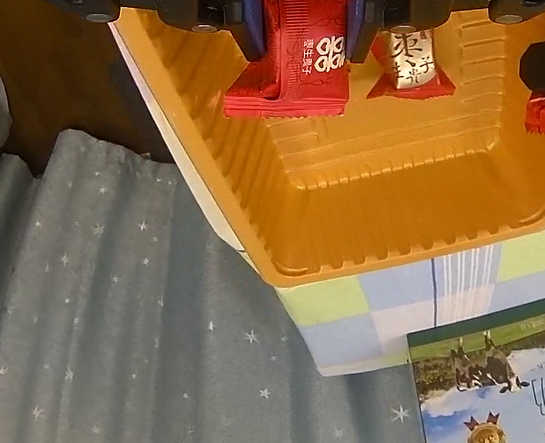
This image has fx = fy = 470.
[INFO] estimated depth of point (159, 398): 92.1 centimeters
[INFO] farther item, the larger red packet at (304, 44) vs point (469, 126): point (469, 126)
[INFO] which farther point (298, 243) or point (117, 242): point (117, 242)
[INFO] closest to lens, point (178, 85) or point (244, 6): point (244, 6)
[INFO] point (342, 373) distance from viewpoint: 71.7 centimeters
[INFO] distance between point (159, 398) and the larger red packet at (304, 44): 92.4 centimeters
